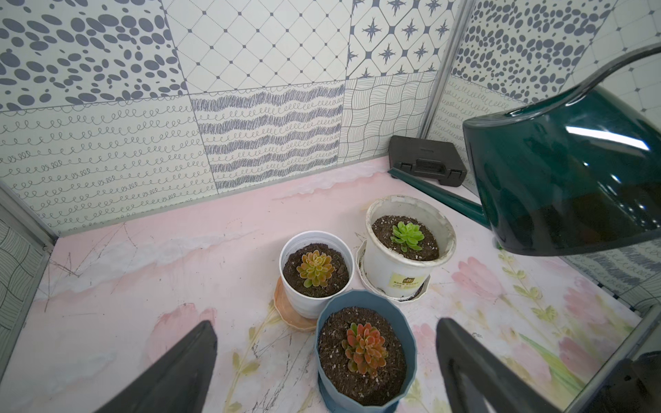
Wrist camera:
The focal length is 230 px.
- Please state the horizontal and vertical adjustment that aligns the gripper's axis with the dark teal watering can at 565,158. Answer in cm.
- right by 22.8 cm, up by 2.2 cm
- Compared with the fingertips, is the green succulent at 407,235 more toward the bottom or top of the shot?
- top
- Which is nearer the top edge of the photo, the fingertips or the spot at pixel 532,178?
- the spot at pixel 532,178
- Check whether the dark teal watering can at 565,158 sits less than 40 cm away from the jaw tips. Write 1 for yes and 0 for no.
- 1
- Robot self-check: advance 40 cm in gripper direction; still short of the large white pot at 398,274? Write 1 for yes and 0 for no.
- 0
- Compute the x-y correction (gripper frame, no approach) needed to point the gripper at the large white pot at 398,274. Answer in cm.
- right by 13.2 cm, down by 21.6 cm
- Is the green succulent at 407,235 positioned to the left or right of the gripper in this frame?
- right
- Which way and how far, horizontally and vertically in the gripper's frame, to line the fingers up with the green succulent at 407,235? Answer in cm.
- right by 15.7 cm, down by 17.0 cm
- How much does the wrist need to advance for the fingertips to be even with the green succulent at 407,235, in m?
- approximately 0.308 m
